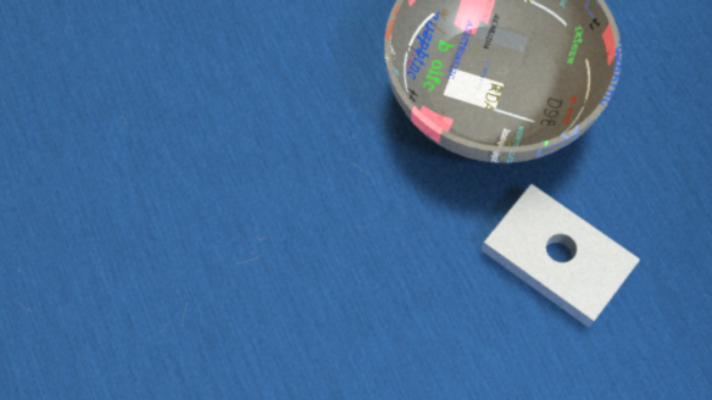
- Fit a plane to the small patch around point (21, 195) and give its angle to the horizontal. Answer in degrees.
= 0
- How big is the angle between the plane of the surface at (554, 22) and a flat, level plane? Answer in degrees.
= 44
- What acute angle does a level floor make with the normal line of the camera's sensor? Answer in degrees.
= 65
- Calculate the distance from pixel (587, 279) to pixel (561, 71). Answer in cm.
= 12.7
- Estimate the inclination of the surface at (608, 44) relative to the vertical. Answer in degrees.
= 9
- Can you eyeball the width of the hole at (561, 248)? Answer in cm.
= 1.6
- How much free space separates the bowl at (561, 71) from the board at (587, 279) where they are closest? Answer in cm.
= 1.3
